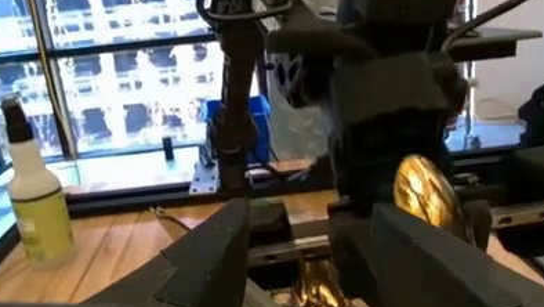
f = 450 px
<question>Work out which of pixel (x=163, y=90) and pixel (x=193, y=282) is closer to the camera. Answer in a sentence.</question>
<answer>Checking pixel (x=163, y=90) against pixel (x=193, y=282), the one with less depth is pixel (x=193, y=282).</answer>
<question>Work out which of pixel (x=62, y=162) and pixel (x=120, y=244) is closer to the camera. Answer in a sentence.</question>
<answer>Checking pixel (x=62, y=162) against pixel (x=120, y=244), the one with less depth is pixel (x=120, y=244).</answer>
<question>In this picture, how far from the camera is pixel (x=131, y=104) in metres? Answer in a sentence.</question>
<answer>From where the picture was taken, pixel (x=131, y=104) is about 3.52 m away.</answer>
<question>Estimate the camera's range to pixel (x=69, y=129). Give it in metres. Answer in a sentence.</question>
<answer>Pixel (x=69, y=129) has a depth from the camera of 3.55 m.</answer>
